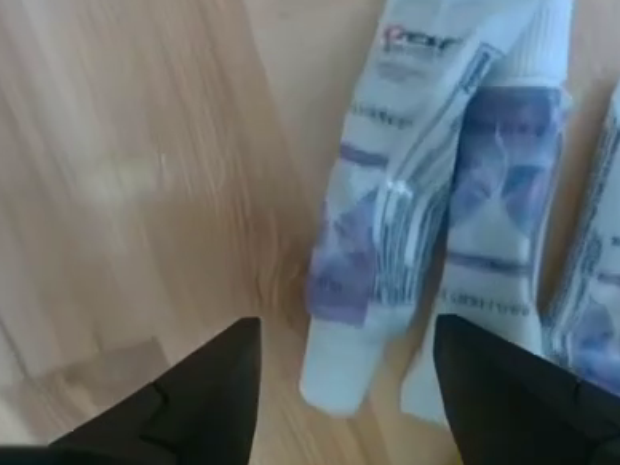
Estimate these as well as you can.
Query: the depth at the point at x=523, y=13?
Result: Approx. 10.1 cm
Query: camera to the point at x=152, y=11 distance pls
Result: Approx. 10.9 cm
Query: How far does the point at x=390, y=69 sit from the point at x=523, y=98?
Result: Approx. 2.7 cm
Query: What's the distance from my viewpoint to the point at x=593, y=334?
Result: Approx. 11.8 cm
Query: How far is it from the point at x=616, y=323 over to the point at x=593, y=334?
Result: Approx. 0.5 cm
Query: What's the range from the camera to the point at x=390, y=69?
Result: Approx. 10.6 cm
